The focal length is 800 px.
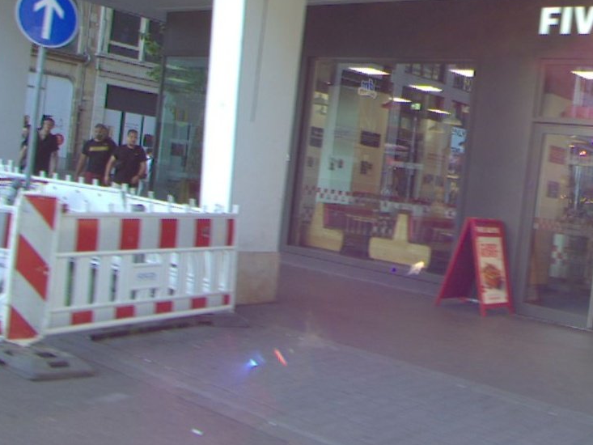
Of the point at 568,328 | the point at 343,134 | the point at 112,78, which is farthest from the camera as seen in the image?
the point at 112,78

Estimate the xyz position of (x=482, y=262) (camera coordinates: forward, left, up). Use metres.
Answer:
(9.86, -2.33, -0.49)

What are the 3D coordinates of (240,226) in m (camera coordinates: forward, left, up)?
(8.55, 0.53, -0.04)

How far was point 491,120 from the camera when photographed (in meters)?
10.5

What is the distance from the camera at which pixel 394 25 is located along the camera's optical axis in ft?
38.8

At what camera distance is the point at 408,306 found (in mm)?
9920

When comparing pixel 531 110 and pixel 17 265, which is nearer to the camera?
pixel 17 265

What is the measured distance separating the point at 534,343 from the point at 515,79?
147 inches

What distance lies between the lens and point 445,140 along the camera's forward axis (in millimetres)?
21680

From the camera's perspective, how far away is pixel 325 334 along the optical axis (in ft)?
25.5

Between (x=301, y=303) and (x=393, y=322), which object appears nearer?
(x=393, y=322)

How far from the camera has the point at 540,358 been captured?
7.40 metres

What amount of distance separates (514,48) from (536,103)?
0.81 meters

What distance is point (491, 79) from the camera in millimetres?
10526

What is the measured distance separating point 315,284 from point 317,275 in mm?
852

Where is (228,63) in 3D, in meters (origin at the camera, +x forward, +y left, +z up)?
(8.81, 0.67, 1.61)

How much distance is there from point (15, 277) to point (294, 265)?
699 cm

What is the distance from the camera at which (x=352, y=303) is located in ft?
32.0

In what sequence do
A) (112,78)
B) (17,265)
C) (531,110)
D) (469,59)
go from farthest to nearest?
1. (112,78)
2. (469,59)
3. (531,110)
4. (17,265)

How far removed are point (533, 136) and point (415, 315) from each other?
2.82 metres

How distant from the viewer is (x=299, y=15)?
9090 millimetres

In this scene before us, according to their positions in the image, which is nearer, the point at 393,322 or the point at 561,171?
the point at 393,322

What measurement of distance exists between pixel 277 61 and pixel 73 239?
11.0ft
